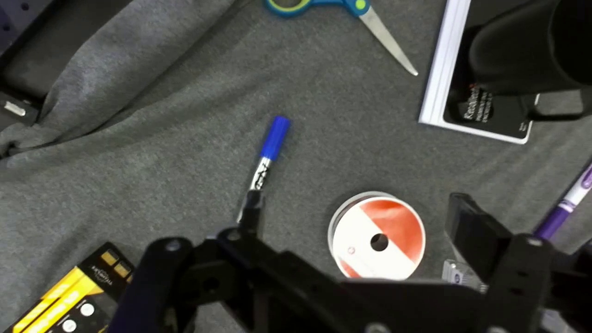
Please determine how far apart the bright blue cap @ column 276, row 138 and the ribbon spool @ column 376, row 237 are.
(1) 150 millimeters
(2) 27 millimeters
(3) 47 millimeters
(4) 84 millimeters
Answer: 1
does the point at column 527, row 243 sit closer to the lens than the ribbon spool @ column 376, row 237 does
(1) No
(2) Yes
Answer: 2
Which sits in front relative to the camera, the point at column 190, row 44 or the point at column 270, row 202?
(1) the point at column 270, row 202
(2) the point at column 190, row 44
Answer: 2
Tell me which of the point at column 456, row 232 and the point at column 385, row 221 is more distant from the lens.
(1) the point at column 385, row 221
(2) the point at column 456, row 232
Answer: 1
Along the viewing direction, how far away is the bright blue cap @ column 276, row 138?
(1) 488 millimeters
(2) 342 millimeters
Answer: 2
